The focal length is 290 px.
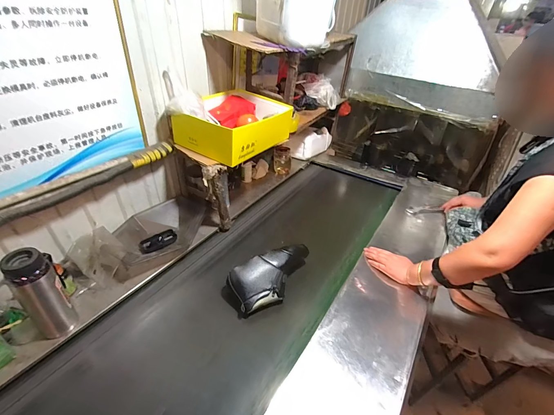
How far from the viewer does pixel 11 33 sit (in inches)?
22.53

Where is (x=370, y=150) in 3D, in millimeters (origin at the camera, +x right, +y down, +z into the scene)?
(584, -357, 1792)

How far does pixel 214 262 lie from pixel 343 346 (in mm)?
513

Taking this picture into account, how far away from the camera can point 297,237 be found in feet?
3.71

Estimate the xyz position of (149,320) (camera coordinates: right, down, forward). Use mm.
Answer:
(-370, 329, 830)

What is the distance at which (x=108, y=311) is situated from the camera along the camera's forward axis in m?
0.84

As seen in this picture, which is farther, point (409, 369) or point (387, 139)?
point (387, 139)

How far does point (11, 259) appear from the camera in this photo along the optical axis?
25.66 inches

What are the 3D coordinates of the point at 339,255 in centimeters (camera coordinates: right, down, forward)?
(22.9, 17.4, 104.5)

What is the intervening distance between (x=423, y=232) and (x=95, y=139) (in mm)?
1206

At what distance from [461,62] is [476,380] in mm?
1586

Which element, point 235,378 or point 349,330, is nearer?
point 235,378

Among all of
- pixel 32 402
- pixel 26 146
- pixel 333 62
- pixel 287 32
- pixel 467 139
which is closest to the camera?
pixel 32 402

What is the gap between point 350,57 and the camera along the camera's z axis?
4.868 ft

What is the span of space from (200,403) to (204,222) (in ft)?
2.16

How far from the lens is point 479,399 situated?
1.38 metres

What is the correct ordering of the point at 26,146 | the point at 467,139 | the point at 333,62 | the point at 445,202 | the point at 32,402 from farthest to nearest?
the point at 333,62 → the point at 467,139 → the point at 445,202 → the point at 26,146 → the point at 32,402

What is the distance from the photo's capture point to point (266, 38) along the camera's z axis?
102.3 cm

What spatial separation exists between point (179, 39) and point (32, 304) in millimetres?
856

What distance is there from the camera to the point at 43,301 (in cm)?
68.3

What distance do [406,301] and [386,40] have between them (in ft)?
3.92

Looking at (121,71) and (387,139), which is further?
(387,139)

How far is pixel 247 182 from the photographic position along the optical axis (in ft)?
4.80
